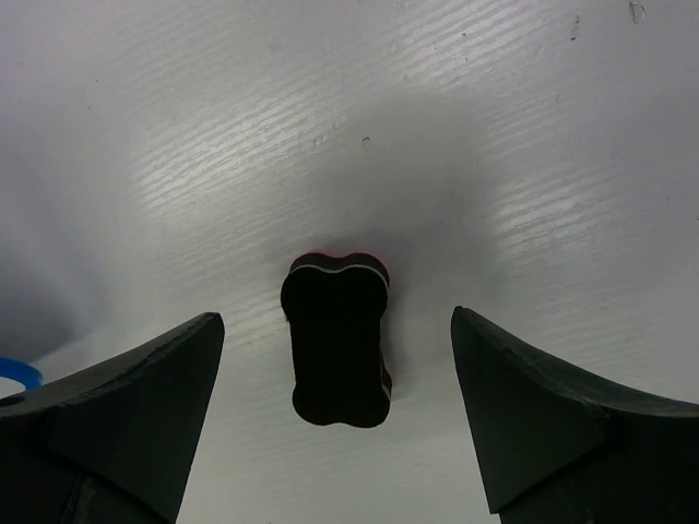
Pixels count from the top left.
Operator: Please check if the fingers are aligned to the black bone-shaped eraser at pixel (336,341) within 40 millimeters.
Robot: Yes.
